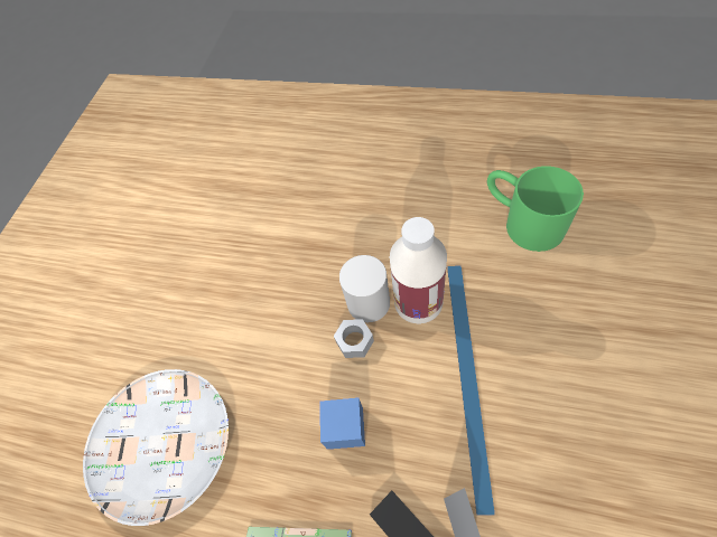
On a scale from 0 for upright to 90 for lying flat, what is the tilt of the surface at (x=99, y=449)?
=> about 62°
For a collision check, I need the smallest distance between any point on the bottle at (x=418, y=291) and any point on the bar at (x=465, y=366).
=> about 1.0 cm
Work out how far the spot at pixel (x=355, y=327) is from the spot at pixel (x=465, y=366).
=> about 13.0 cm
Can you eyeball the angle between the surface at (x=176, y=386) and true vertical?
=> about 67°
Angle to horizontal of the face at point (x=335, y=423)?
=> about 0°
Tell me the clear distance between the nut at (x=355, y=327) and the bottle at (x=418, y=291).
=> about 4.2 cm
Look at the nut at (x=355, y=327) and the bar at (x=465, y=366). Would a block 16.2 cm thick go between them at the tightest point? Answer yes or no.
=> no
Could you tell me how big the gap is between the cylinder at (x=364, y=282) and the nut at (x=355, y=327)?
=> about 0.5 cm
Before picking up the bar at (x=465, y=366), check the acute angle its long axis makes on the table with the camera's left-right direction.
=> about 90°
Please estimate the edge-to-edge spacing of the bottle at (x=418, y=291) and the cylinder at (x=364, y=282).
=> about 0.5 cm
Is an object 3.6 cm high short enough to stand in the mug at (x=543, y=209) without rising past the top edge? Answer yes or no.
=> yes
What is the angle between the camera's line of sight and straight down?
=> about 31°
